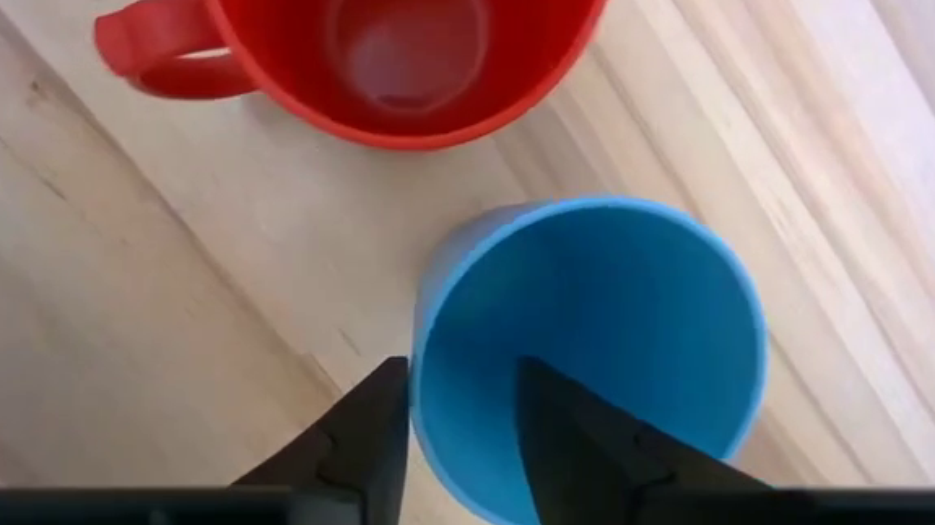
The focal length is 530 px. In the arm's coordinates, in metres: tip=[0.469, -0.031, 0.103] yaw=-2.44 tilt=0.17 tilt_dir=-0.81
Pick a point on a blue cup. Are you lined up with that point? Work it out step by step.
Blue cup: pixel (594, 356)
Spot straight below the gripper: (448, 281)
Gap right in the image ≈ 0.045 m
Gap up in the image ≈ -0.015 m
Image right, in the arm's axes = (cos(yaw), sin(yaw)) = (cos(-2.44), sin(-2.44)) = (-0.764, -0.645)
Image up, in the arm's axes = (-sin(yaw), cos(yaw)) = (0.645, -0.764)
Move = gap right * image right + gap up * image up = 0.045 * (-0.764, -0.645) + (-0.015) * (0.645, -0.764) = (-0.044, -0.018) m
Goal = tip + move = (0.469, -0.031) + (-0.044, -0.018) = (0.425, -0.049) m
Distance to move = sqrt((-0.044)^2 + (-0.018)^2) = 0.048 m
Lined up (within 0.02 m)? 0.048 >= 0.02, so no
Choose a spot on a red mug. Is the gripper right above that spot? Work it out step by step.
Red mug: pixel (389, 56)
Spot straight below the gripper: (448, 281)
Gap right in the image ≈ -0.024 m
Gap up in the image ≈ 0.086 m
Image right, in the arm's axes = (cos(yaw), sin(yaw)) = (cos(-2.44), sin(-2.44)) = (-0.764, -0.645)
Image up, in the arm's axes = (-sin(yaw), cos(yaw)) = (0.645, -0.764)
Move = gap right * image right + gap up * image up = -0.024 * (-0.764, -0.645) + 0.086 * (0.645, -0.764) = (0.074, -0.050) m
Goal = tip + move = (0.469, -0.031) + (0.074, -0.050) = (0.543, -0.081) m
Distance to move = sqrt(0.074^2 + (-0.050)^2) = 0.089 m
Lined up (within 0.02 m)? 0.089 >= 0.02, so no
